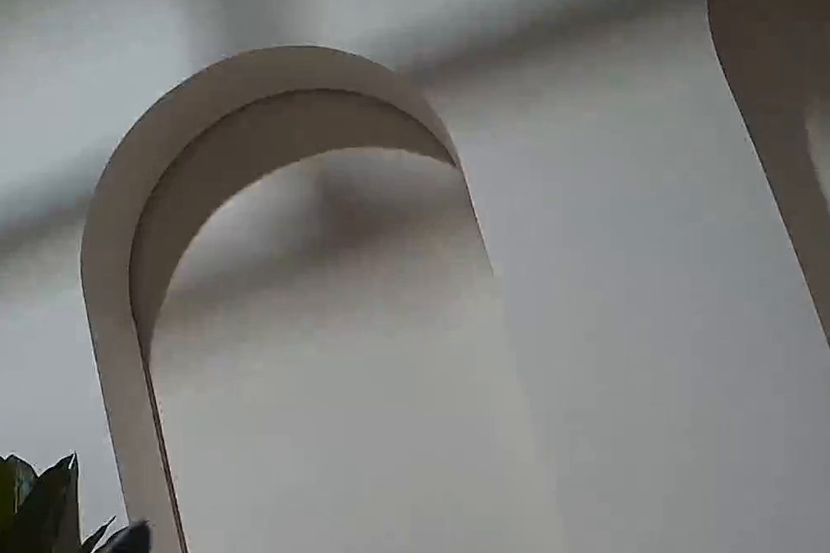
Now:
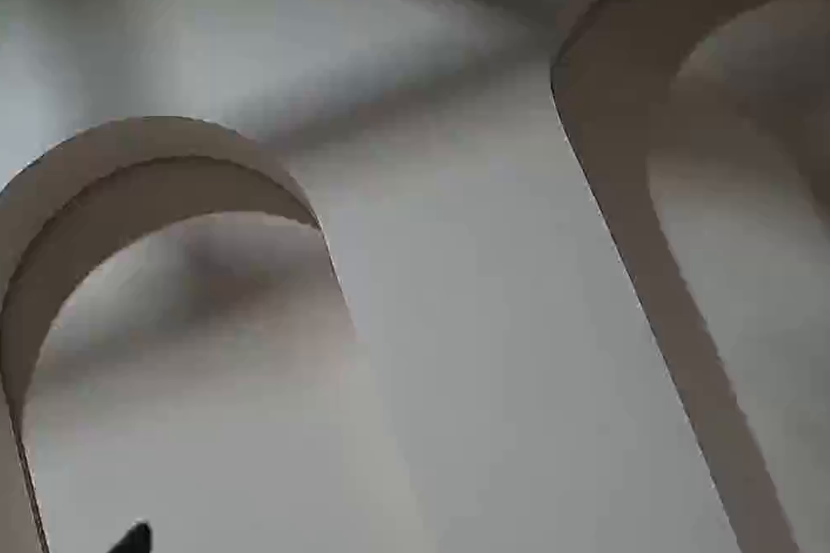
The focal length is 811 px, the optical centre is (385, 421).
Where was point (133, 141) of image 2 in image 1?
[270, 71]
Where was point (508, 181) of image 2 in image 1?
[660, 121]
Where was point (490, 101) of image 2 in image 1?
[641, 38]
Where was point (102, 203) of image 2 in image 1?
[234, 136]
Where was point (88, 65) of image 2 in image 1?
out of view
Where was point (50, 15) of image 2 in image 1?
out of view
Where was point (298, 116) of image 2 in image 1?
[440, 48]
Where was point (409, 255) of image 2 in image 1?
[552, 195]
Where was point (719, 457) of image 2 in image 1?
out of view
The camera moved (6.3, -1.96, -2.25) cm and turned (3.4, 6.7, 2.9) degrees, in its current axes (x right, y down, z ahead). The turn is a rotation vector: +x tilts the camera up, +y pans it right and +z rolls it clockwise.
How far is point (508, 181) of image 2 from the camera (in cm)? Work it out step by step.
Same point in image 1: (660, 121)
Lens distortion: too large to triangulate
Depth ≈ 149.0 cm
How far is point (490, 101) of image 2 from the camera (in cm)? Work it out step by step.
Same point in image 1: (641, 38)
Lens distortion: too large to triangulate
Depth ≈ 152.0 cm
